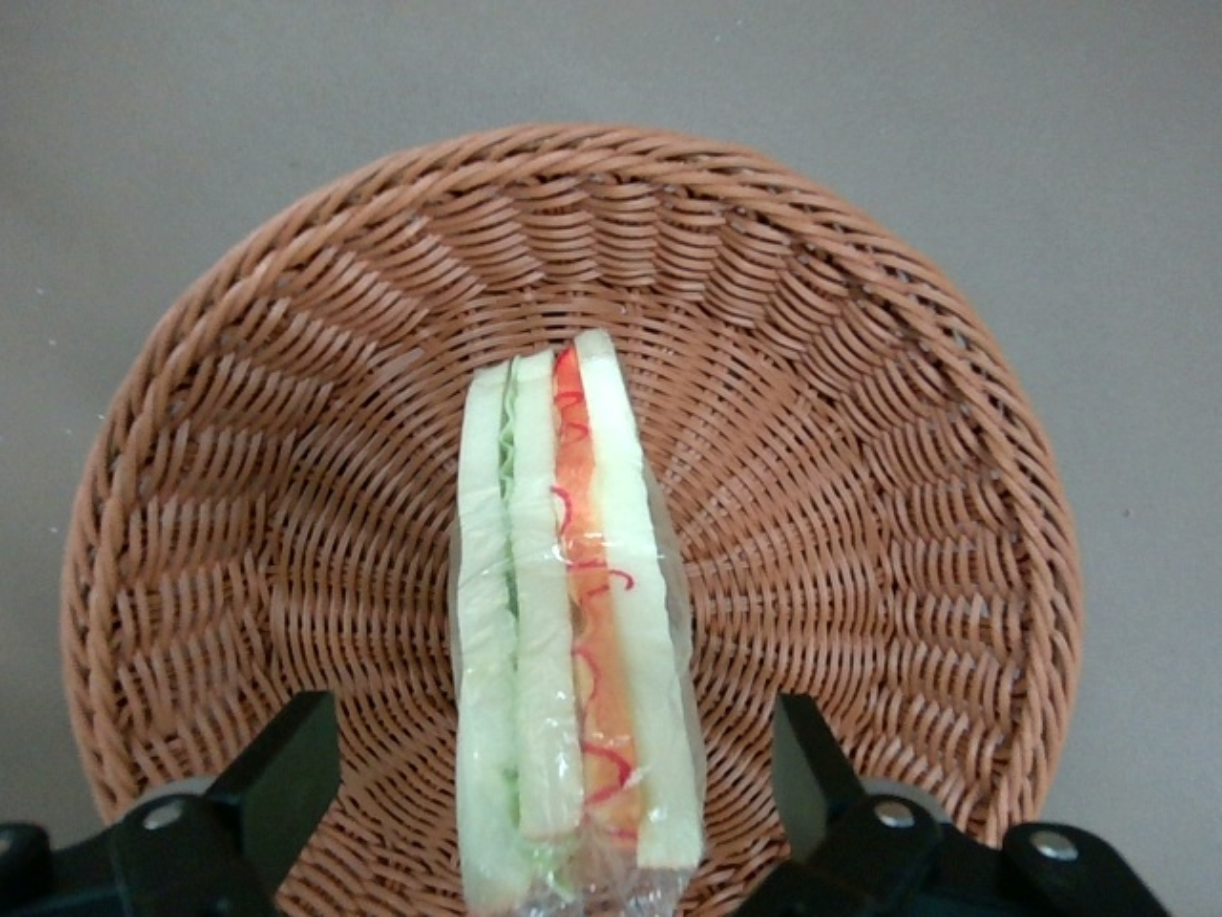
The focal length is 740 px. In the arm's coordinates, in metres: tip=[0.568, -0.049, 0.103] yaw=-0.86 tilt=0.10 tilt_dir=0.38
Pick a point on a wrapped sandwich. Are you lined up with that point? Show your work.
Wrapped sandwich: at (571, 640)
Spot straight below the gripper: (561, 705)
Offset right in the picture: about 0.003 m
Offset up in the picture: about 0.014 m
Picture right, in the arm's axes = (cos(yaw), sin(yaw)) = (cos(-0.86), sin(-0.86)) = (0.652, -0.758)
Picture up, in the arm's axes = (-sin(yaw), cos(yaw)) = (0.758, 0.652)
Move = offset right * picture right + offset up * picture up = 0.003 * (0.652, -0.758) + 0.014 * (0.758, 0.652) = (0.013, 0.007) m
Goal = tip + move = (0.568, -0.049) + (0.013, 0.007) = (0.581, -0.042) m
Length of the move = sqrt(0.013^2 + 0.007^2) = 0.015 m
Lined up (within 0.02 m)? 0.015 < 0.02, so yes
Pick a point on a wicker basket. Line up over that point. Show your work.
Wicker basket: at (867, 451)
Spot straight below the gripper: (561, 705)
Offset right in the picture: about 0.101 m
Offset up in the picture: about 0.052 m
Picture right, in the arm's axes = (cos(yaw), sin(yaw)) = (cos(-0.86), sin(-0.86)) = (0.652, -0.758)
Picture up, in the arm's axes = (-sin(yaw), cos(yaw)) = (0.758, 0.652)
Move = offset right * picture right + offset up * picture up = 0.101 * (0.652, -0.758) + 0.052 * (0.758, 0.652) = (0.105, -0.043) m
Goal = tip + move = (0.568, -0.049) + (0.105, -0.043) = (0.673, -0.092) m
Length of the move = sqrt(0.105^2 + (-0.043)^2) = 0.113 m
Lined up to begin with (within 0.02 m)? 0.113 >= 0.02, so no
